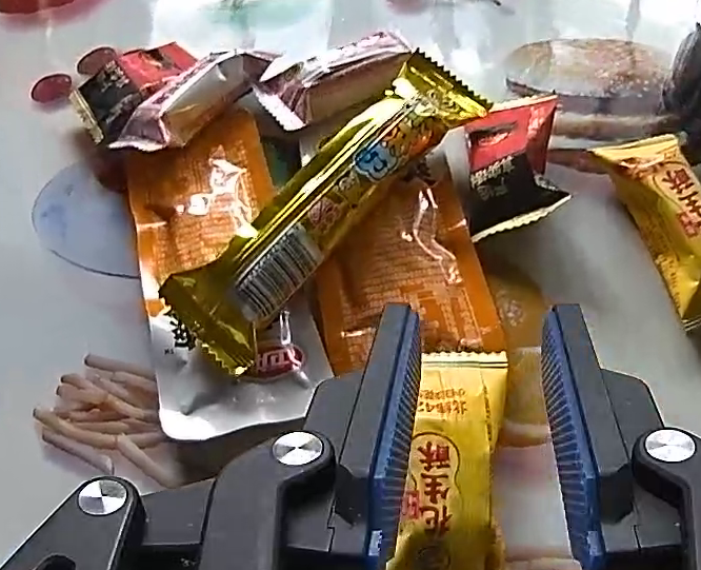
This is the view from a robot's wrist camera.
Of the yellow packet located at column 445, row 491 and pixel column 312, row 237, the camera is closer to the yellow packet located at column 445, row 491.
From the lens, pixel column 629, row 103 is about 250 millimeters away.
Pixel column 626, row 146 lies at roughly 221 millimeters from the camera.
